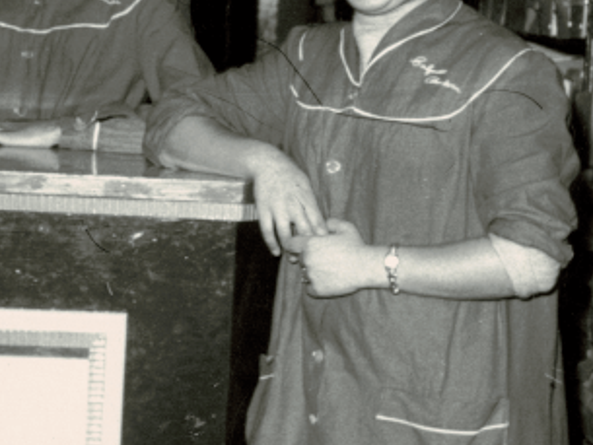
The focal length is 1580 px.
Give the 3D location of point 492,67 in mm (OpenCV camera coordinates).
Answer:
(296, -235, 2369)

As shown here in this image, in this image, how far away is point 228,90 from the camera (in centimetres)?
262

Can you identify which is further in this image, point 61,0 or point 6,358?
point 61,0

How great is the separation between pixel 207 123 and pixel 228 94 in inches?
4.3

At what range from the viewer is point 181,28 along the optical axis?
11.3 feet

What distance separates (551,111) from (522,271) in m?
0.25

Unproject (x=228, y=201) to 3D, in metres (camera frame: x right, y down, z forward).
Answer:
(-0.10, -0.03, 2.39)

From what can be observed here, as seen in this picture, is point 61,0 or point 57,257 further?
point 61,0

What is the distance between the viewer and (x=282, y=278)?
8.23ft

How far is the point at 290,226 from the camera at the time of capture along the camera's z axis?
7.76 ft

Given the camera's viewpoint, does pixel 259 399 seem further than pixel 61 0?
No

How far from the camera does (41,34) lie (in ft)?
11.4

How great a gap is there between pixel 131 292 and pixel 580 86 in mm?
2023

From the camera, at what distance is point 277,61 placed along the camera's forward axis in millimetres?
2618

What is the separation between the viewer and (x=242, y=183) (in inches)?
94.2

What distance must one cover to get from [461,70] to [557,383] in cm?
52

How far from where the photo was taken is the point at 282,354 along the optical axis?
2.48 meters

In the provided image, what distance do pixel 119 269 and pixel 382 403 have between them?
1.47 ft

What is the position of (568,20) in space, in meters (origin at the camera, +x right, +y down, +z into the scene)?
(0.71, -0.53, 4.08)

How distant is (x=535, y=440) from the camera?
2429mm

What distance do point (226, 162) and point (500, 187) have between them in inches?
16.8
